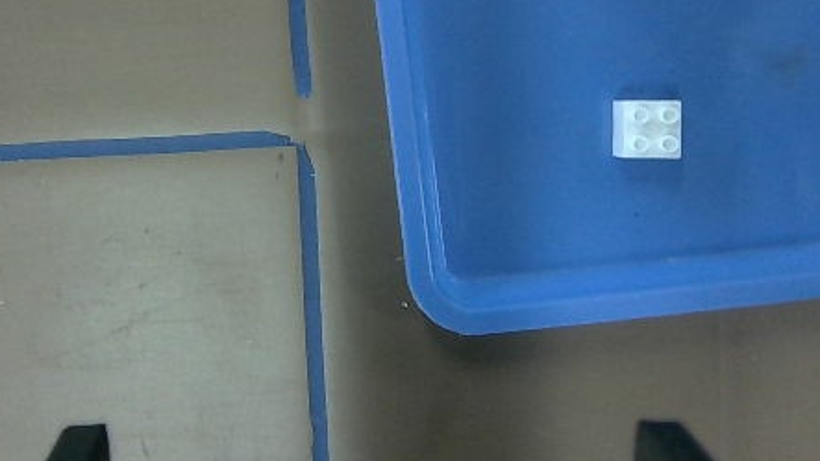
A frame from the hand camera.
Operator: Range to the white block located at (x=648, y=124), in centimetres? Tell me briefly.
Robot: Looks like 48.2 centimeters.
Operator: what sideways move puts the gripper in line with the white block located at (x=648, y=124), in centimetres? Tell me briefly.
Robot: Roughly 17.5 centimeters right for the white block located at (x=648, y=124).
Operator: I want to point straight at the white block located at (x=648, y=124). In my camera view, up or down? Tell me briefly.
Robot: Up from the camera's view.
